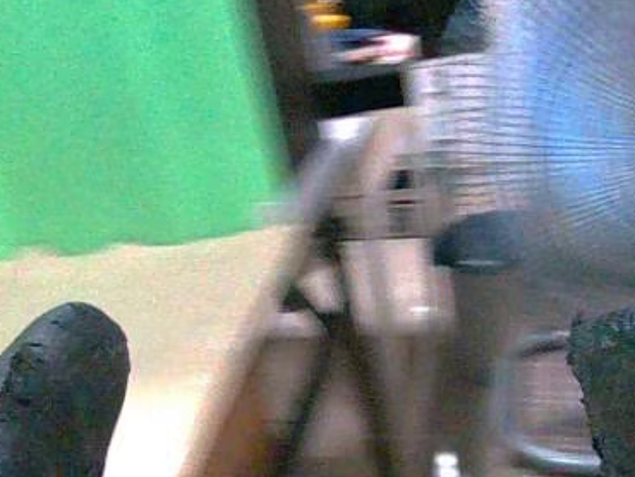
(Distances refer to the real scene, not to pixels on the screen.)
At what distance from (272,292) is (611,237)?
267 mm

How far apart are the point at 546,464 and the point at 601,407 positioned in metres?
0.529

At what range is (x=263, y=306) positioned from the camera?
0.481 m

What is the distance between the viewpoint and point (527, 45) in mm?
534

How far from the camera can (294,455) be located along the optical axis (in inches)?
28.10

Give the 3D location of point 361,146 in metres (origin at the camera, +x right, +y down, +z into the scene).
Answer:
(0.051, -0.106, 0.819)

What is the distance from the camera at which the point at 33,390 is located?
2.90 inches

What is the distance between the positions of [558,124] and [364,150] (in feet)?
1.086

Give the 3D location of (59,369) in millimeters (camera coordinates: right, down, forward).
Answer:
(-30, 15, 79)

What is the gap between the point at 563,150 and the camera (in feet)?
1.743

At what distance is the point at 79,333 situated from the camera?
89 millimetres

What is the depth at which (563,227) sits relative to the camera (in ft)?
1.861

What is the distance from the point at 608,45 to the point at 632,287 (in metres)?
0.193

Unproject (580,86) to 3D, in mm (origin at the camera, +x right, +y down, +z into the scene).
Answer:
(191, -110, 513)

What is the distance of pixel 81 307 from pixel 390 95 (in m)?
0.787

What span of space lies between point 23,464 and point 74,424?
0.012m

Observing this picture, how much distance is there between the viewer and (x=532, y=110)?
0.540 m

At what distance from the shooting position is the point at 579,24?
510 millimetres
